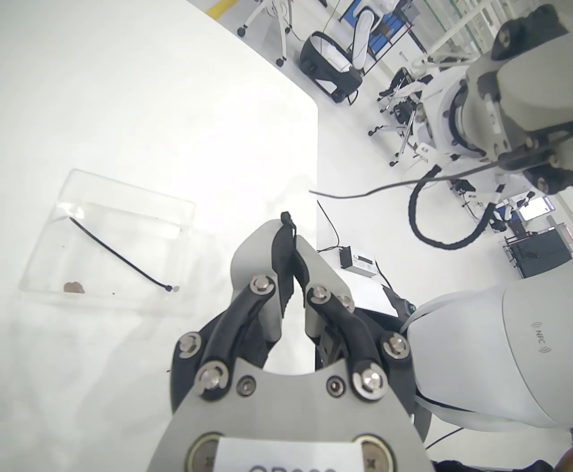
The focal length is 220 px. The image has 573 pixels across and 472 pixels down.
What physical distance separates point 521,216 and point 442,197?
2263mm

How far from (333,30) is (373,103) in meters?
1.457

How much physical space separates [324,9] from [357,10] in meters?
2.128

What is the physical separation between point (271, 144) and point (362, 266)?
1134 millimetres

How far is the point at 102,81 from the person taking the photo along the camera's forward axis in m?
0.229

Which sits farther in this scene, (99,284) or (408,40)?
(408,40)

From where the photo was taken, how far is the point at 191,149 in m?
0.269

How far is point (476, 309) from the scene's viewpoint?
1.086 ft

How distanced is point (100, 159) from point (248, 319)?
0.235 m

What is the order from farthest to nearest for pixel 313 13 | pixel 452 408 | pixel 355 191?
pixel 313 13
pixel 355 191
pixel 452 408

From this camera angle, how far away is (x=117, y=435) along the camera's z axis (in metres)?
0.133

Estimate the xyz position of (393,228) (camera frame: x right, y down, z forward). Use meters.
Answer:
(0.982, -0.071, 2.056)

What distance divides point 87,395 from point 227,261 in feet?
0.492

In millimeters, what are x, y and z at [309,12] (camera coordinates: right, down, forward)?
(254, -3344, 2983)

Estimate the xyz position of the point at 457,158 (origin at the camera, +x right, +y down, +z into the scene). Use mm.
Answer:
(141, -66, 176)

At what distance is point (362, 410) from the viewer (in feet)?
0.174

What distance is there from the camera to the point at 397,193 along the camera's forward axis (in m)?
2.426

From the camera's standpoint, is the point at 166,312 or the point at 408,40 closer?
the point at 166,312

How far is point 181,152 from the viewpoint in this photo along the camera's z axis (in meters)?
0.258

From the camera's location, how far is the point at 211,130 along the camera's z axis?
0.990ft

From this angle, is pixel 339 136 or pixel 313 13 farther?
pixel 313 13

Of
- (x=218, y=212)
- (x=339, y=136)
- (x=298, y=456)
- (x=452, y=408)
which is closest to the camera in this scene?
(x=298, y=456)

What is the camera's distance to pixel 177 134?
10.44 inches
